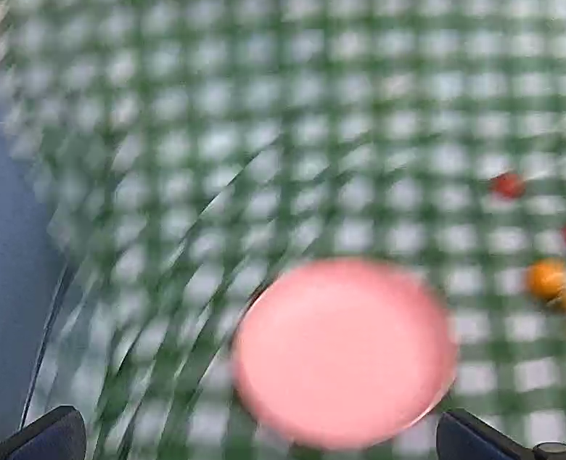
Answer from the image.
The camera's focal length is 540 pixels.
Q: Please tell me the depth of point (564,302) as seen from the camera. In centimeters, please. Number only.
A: 49.5
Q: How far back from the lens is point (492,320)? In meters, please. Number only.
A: 0.507
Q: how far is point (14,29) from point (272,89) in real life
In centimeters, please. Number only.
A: 35.2
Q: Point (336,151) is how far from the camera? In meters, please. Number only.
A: 0.688
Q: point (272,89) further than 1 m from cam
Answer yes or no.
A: No
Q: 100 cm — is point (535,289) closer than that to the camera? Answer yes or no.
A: Yes
